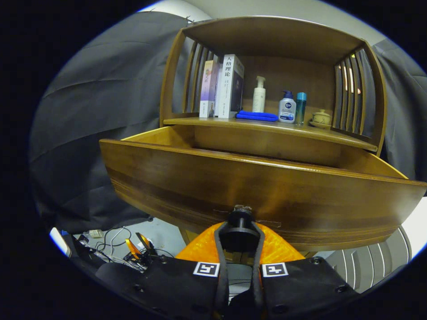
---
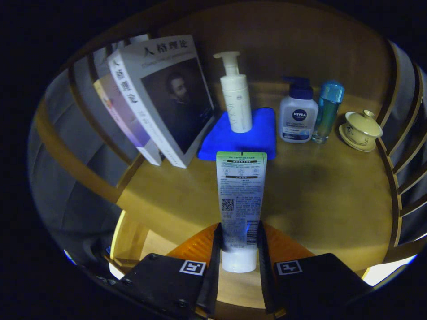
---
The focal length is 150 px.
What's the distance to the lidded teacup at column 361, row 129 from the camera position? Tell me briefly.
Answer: Roughly 14.6 centimetres.
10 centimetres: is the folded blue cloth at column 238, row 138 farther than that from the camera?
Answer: yes
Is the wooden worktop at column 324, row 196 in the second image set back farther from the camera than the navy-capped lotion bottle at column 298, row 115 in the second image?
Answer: no
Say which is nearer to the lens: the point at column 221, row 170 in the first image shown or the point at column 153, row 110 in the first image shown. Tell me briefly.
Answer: That would be the point at column 221, row 170 in the first image shown.
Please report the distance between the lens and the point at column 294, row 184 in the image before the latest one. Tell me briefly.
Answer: 11.0 centimetres.
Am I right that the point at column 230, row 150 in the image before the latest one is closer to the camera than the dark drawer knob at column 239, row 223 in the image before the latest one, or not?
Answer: no
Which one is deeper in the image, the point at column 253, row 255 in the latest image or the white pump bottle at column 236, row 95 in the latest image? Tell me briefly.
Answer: Looks like the white pump bottle at column 236, row 95 in the latest image.
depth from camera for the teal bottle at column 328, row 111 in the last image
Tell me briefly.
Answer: Estimated at 15.8 centimetres.
